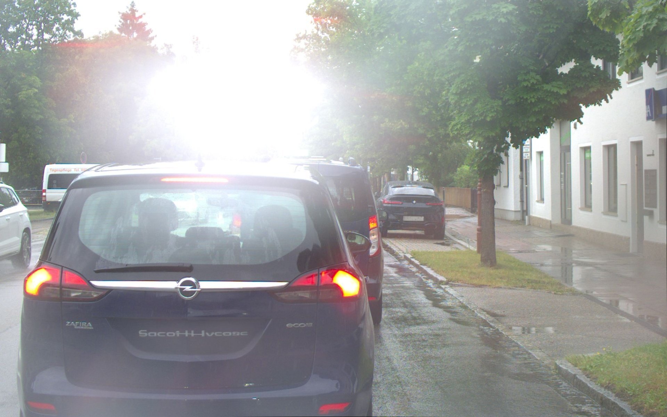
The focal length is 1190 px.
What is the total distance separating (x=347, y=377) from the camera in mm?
5487

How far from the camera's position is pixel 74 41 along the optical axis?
50006 mm

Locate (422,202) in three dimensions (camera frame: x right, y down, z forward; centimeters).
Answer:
(254, -5, 3314)

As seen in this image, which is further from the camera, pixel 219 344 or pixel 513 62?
pixel 513 62

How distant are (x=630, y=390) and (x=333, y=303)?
333 centimetres

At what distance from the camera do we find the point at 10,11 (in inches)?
1876

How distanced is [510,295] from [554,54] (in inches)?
224

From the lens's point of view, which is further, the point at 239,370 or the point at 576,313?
the point at 576,313

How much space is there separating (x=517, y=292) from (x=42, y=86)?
34919mm

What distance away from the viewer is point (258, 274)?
5474 mm

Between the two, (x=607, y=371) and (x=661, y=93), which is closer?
(x=607, y=371)

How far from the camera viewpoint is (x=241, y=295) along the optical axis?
5.44 m

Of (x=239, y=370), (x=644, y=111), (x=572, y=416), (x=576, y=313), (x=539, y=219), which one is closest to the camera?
(x=239, y=370)

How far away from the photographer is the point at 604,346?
445 inches

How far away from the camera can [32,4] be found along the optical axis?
47.6 metres

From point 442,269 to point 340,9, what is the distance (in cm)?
2702

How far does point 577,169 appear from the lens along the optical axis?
117 feet

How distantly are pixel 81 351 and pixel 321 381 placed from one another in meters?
1.11

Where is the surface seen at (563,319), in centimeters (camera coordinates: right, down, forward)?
(266, 131, 1363)

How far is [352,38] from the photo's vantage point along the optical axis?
46.2 meters

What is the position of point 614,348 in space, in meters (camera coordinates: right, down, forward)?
(2.66, 1.35, 11.18)

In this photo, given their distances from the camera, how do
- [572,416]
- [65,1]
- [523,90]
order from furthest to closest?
[65,1], [523,90], [572,416]

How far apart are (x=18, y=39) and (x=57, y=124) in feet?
12.4
